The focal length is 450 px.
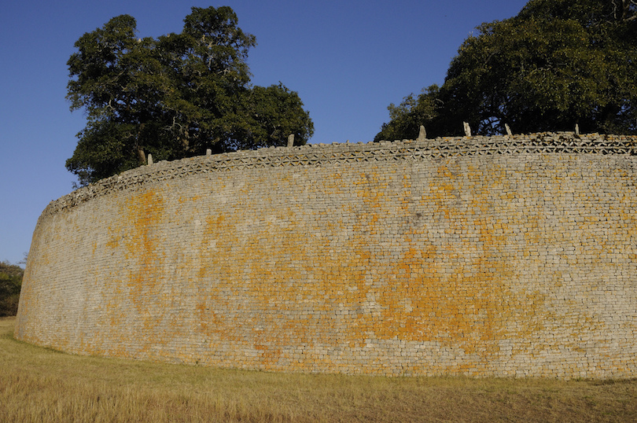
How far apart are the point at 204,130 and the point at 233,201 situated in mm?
12399

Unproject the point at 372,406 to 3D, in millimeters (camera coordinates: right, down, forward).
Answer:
(1090, 3939, 9141)

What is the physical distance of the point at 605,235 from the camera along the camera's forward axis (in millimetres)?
12164

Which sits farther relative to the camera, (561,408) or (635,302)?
(635,302)

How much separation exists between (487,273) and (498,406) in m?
3.91

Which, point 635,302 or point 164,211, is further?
point 164,211

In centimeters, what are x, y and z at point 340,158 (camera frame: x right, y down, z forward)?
(66, -162, 1379)

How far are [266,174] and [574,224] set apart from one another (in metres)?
8.98

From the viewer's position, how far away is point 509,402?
927cm

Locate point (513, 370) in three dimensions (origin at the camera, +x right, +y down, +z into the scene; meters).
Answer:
(4.89, 4.00, 11.35)

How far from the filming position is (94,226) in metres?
17.5

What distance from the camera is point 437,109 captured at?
24969mm

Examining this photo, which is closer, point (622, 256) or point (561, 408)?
point (561, 408)

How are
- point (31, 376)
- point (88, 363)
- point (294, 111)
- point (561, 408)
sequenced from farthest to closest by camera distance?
point (294, 111)
point (88, 363)
point (31, 376)
point (561, 408)

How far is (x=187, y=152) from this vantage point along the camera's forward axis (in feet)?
88.8

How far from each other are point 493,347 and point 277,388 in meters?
5.56

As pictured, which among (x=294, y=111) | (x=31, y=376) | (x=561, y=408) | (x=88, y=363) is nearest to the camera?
(x=561, y=408)

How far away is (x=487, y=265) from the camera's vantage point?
12180mm

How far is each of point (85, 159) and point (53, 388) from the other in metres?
17.3

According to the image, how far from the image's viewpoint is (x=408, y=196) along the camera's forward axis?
1308 centimetres

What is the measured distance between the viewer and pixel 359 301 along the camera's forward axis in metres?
12.4

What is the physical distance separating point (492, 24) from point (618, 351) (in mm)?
15921

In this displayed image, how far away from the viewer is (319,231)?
13289mm
